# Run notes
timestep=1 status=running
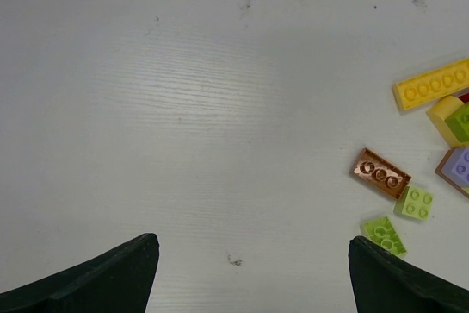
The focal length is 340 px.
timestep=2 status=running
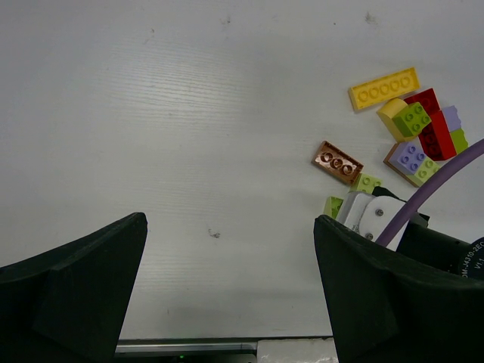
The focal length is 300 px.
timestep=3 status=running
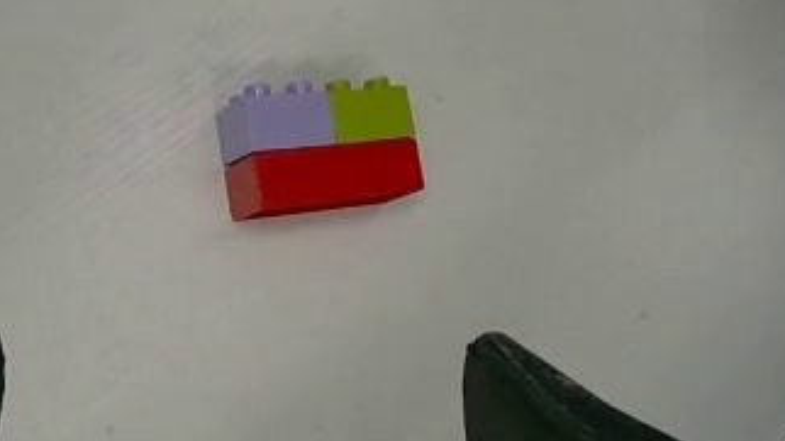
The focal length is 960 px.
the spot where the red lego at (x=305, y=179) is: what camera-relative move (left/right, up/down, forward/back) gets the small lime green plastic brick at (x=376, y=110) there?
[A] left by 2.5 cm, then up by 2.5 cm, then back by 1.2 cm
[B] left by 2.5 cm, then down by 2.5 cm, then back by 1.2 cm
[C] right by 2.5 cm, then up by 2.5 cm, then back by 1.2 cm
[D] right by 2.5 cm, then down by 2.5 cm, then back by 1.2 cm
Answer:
[B] left by 2.5 cm, then down by 2.5 cm, then back by 1.2 cm
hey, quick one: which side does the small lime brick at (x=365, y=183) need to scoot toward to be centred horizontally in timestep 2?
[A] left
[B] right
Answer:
[A] left
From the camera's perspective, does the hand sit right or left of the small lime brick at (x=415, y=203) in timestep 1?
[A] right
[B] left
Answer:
[B] left
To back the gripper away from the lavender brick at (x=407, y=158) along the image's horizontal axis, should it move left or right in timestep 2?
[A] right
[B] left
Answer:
[B] left
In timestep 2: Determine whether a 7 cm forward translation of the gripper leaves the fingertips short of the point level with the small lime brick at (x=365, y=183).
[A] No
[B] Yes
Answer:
[B] Yes
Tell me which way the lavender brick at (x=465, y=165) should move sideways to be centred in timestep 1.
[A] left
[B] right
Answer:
[A] left
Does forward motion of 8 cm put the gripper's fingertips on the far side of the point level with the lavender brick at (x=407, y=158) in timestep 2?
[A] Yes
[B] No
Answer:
[B] No
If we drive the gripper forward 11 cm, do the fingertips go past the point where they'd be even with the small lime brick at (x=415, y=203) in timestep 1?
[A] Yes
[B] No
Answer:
[B] No
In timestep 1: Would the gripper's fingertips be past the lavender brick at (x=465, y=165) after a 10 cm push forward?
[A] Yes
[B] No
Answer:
[B] No
